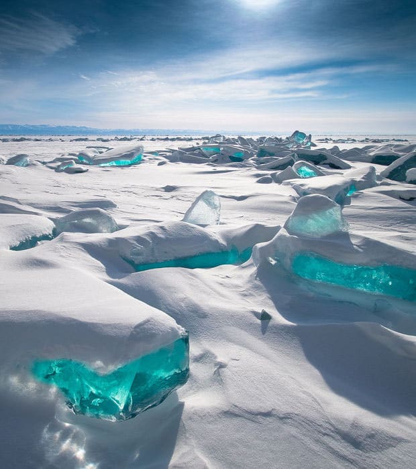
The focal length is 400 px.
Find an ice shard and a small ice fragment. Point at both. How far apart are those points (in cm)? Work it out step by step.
Ice shard: at (119, 382), depth: about 162.8 cm
Small ice fragment: at (315, 218), depth: about 286.3 cm
Difference in the image plane: about 135.4 cm
Depth difference = 286.3 - 162.8 = 123.5 cm
Total distance = sqrt(difference in the image plane^2 + depth difference^2) = sqrt(135.4^2 + 123.5^2) = 183.3 cm
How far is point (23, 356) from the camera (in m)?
1.601
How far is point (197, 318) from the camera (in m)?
2.176
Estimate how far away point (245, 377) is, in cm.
180.8
